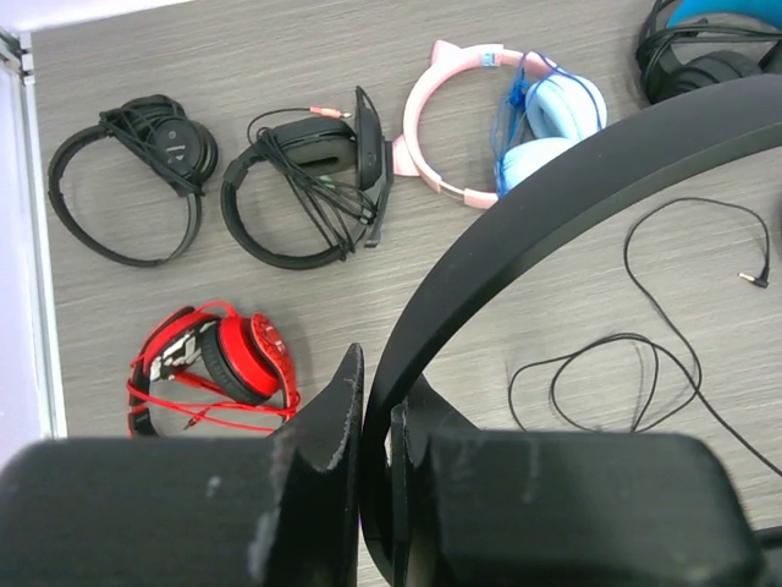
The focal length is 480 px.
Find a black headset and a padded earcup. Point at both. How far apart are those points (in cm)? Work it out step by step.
Black headset: at (177, 147), depth ≈ 48.3 cm
Padded earcup: at (566, 104), depth ≈ 46.2 cm
Gap in the image plane ≈ 38.8 cm
Depth gap = 48.3 - 46.2 = 2.1 cm
Distance = sqrt(gap in the image plane^2 + depth gap^2) = sqrt(38.8^2 + 2.1^2) = 38.9 cm
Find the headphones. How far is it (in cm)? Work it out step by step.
Location: (248, 363)
Edge pixels: (132, 370), (292, 364)
Size in the image = sqrt((292 - 132)^2 + (370 - 364)^2) = 160 px
True size ≈ 15.4 cm
Depth = focal length * true size / size in the image = 480 * 15.4 / 160 = 46.2 cm
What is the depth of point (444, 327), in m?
0.087
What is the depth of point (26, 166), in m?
0.572
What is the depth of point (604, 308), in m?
0.507
